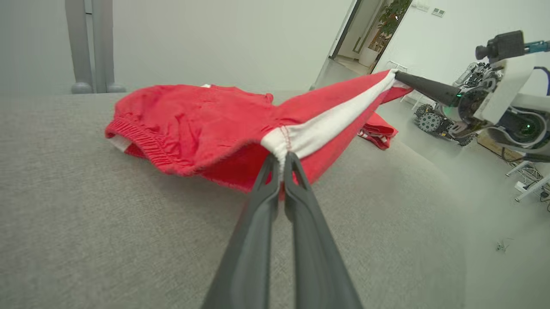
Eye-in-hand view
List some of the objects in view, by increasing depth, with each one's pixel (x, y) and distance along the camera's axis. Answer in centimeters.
folded red cloth: [377, 130]; 42.7 cm
black wheeled robot: [430, 120]; 219.4 cm
green potted plant: [390, 16]; 415.3 cm

